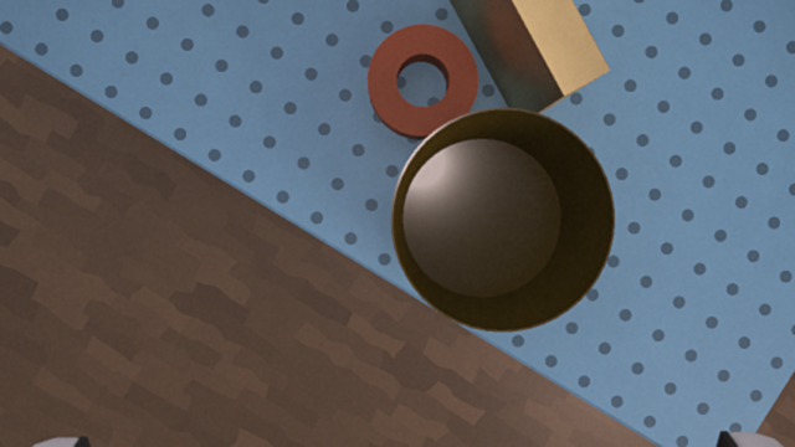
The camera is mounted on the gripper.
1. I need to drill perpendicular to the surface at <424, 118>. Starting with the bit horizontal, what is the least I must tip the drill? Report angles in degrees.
90
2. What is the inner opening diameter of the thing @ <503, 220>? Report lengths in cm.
11
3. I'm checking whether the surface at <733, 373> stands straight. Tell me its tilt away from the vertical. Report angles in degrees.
90
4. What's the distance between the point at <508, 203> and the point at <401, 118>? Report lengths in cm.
8
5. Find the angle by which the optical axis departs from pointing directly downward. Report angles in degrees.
2
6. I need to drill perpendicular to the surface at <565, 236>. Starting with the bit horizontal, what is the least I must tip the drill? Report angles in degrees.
10
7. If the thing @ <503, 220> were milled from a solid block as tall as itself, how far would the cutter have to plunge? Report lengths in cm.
7
